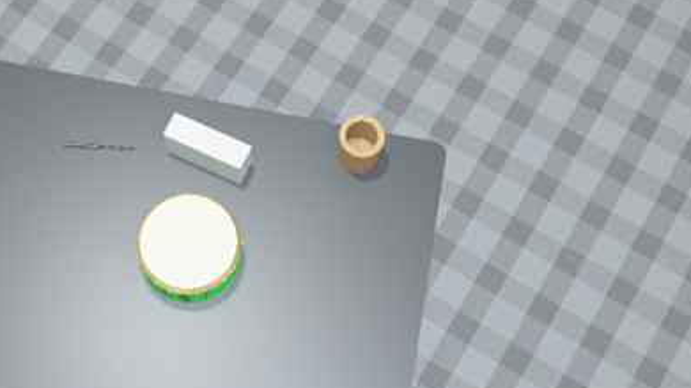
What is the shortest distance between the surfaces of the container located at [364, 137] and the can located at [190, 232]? 10.6 cm
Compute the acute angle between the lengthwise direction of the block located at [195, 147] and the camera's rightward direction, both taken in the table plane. 24 degrees
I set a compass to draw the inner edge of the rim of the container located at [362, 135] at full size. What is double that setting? 2.7 cm
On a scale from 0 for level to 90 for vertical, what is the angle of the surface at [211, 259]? 0 degrees
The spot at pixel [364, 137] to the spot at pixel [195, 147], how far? 14.6 cm
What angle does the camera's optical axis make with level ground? 70 degrees
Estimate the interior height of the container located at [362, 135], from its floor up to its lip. 3.5 cm
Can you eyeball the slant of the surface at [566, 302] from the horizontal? 0 degrees
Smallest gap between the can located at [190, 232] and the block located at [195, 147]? 3.0 cm
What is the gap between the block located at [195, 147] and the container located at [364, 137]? 7.4 cm
